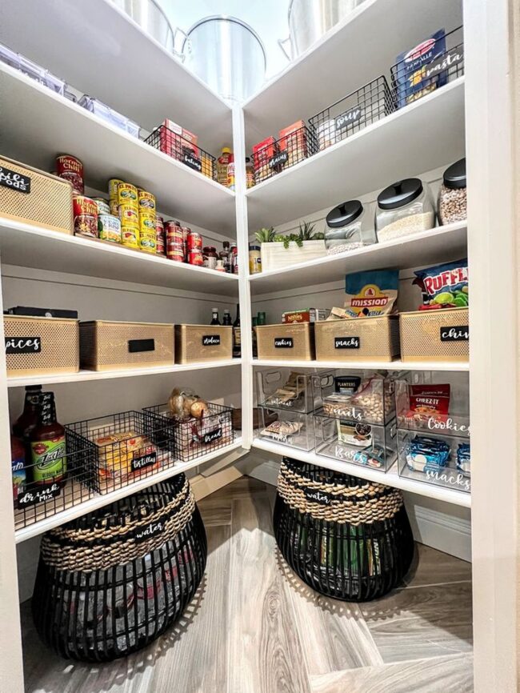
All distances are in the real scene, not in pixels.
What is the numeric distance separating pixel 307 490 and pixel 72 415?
3.28ft

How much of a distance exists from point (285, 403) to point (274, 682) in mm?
863

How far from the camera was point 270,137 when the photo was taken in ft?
4.57

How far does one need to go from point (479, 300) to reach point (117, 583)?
1.32 metres

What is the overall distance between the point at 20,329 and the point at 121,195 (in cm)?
57

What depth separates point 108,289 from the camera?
4.08ft

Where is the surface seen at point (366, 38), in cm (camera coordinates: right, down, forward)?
(36, -106, 95)

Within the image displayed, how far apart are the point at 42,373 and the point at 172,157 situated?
906 millimetres

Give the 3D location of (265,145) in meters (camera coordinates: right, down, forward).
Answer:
(0.02, -0.89, 1.22)

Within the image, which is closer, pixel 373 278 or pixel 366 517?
pixel 366 517

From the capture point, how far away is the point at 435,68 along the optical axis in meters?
0.82

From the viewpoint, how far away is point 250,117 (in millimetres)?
1270

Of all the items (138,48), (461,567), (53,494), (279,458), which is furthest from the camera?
(279,458)

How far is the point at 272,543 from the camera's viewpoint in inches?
51.1

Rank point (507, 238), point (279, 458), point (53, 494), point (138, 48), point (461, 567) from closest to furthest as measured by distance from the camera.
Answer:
point (507, 238), point (53, 494), point (138, 48), point (461, 567), point (279, 458)

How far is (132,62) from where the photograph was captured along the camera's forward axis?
1005 mm

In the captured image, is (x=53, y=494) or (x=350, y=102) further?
(x=350, y=102)

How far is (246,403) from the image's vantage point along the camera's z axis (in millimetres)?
1272

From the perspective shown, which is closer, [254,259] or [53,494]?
[53,494]

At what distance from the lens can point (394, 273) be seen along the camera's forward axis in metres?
1.17

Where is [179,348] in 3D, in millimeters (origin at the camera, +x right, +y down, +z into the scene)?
(-326, 8, 1117)

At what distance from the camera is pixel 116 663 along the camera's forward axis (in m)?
0.84

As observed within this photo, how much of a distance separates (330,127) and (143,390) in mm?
1380
